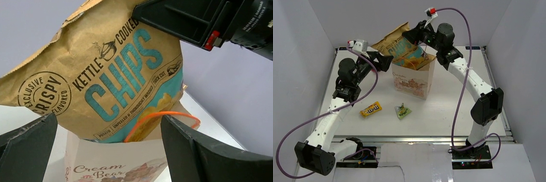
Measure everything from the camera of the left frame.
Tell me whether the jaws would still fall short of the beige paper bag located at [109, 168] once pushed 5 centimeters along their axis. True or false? False
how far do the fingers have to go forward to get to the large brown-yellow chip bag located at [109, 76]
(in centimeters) 6.3 centimeters
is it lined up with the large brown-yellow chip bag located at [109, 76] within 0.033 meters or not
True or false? True
